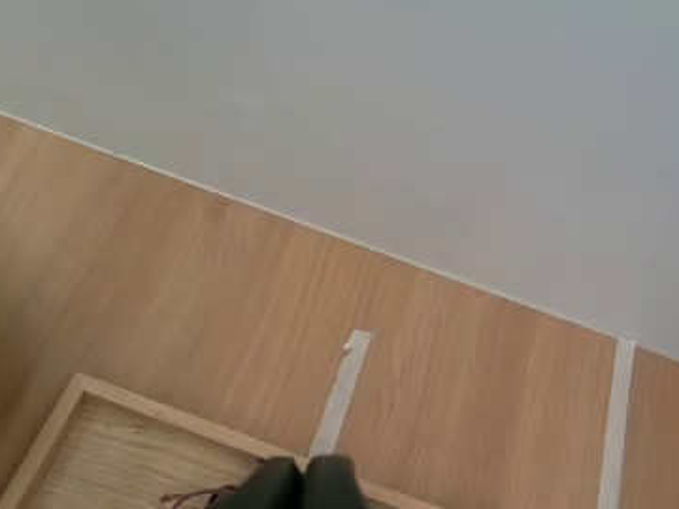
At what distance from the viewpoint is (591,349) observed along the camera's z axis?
1.484 ft

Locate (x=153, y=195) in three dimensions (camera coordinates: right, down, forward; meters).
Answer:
(-0.115, -0.036, 0.468)

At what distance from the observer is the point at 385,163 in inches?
15.84

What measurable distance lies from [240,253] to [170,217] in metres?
0.049

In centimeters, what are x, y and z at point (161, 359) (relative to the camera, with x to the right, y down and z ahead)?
(-9.8, 5.8, 40.9)

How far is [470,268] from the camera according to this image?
1.490 feet

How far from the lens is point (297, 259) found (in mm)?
458

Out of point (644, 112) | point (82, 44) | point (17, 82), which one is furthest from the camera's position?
point (17, 82)

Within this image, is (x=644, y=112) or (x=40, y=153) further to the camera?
(x=40, y=153)

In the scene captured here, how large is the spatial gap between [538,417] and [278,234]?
195 mm

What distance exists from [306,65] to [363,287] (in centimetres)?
14.8

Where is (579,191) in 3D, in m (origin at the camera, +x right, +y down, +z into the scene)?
(0.124, -0.032, 0.370)

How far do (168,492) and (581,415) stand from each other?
240 millimetres

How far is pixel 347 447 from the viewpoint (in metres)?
0.397

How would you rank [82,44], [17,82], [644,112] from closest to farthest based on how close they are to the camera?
1. [644,112]
2. [82,44]
3. [17,82]

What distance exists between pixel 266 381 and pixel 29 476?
0.128 meters

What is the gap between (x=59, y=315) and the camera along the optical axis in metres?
0.415

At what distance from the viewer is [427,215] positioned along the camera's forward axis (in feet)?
1.400

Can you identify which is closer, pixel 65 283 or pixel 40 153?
pixel 65 283

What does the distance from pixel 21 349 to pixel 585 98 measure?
0.315 meters

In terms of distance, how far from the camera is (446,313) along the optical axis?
452mm

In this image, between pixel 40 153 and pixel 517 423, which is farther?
pixel 40 153

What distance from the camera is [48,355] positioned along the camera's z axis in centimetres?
40.2
